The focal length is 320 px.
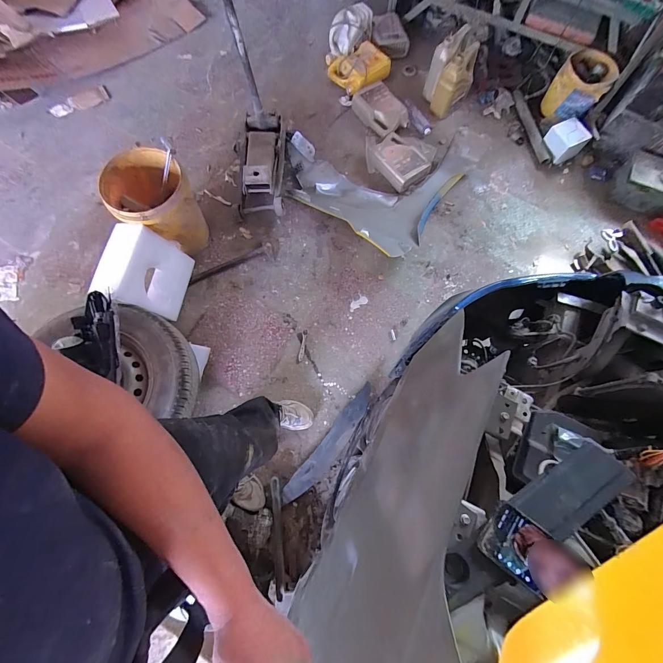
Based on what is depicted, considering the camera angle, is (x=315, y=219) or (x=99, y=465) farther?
(x=315, y=219)

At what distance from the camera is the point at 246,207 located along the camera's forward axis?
1580mm

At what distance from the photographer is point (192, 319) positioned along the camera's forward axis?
1420 millimetres

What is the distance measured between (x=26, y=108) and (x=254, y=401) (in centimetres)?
232.4

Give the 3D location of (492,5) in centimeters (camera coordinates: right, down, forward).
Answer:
(92.3, -186.0, 183.0)

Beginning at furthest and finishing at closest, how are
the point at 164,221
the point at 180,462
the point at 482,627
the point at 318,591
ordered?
the point at 164,221 → the point at 318,591 → the point at 482,627 → the point at 180,462

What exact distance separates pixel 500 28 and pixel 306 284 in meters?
1.971

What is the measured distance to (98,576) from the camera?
0.259 meters

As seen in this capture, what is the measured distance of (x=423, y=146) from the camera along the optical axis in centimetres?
185.2

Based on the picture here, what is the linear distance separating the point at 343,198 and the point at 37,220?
1.547 m

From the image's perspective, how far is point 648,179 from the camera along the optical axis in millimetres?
1600

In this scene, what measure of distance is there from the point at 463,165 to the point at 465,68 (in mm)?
452

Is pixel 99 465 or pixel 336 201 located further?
pixel 336 201

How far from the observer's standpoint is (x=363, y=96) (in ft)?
5.834

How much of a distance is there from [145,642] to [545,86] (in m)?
2.738

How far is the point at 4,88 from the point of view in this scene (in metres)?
1.787

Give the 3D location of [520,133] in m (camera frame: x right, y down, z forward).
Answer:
(1.062, -1.113, 1.802)

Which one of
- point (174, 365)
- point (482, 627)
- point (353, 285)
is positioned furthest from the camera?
point (353, 285)

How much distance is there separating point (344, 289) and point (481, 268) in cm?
69.2

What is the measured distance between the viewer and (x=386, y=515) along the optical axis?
86.3cm

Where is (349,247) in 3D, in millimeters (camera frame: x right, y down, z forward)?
(91, -415, 1587)

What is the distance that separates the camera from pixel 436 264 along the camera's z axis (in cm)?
156.1

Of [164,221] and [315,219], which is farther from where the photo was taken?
[315,219]
